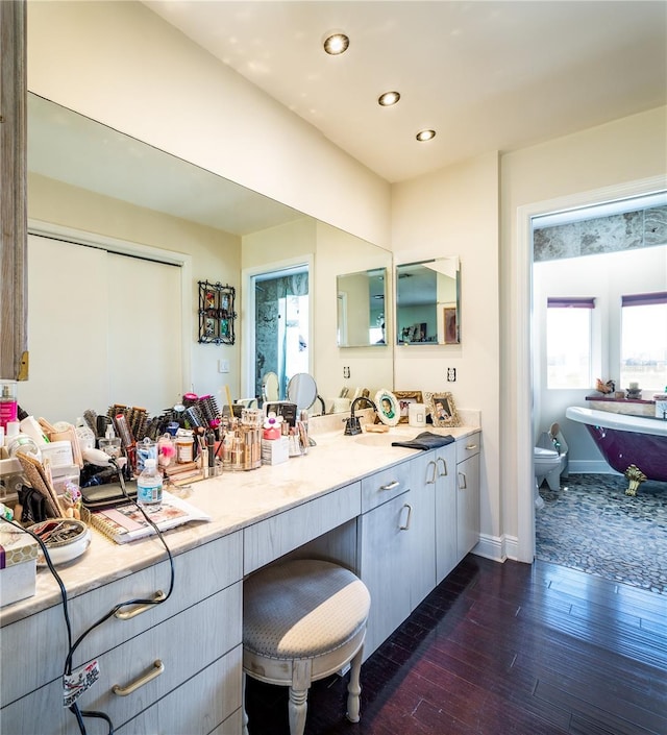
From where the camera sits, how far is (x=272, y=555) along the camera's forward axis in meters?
1.12

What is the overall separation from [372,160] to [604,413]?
12.3ft

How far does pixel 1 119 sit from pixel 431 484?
1.99 meters

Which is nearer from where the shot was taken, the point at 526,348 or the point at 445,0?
the point at 445,0

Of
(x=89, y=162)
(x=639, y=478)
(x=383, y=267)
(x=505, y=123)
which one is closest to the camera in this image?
(x=89, y=162)

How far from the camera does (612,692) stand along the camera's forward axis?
4.77 feet

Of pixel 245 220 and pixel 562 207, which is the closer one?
pixel 245 220

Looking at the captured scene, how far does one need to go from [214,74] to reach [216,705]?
2265mm

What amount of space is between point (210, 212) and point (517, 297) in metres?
1.88

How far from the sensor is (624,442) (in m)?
3.81

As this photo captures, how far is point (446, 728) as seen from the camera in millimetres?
1314

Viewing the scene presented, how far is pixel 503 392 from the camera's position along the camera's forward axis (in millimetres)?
2484

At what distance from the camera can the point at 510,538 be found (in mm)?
2467

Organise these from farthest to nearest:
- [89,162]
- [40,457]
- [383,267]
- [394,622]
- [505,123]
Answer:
[383,267] → [505,123] → [394,622] → [89,162] → [40,457]

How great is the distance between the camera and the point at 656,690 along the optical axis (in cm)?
147

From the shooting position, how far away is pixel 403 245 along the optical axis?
2895 mm

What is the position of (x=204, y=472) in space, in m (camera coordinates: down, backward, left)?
(0.38, -1.40, 0.47)

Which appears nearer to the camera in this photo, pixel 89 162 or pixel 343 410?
pixel 89 162

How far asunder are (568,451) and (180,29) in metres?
4.92

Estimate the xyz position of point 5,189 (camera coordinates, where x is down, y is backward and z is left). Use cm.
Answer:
(-37, -79, 68)

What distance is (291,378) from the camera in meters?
2.16

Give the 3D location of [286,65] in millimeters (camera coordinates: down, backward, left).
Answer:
(-1364, -1731, 214)

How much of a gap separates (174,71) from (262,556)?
72.4 inches
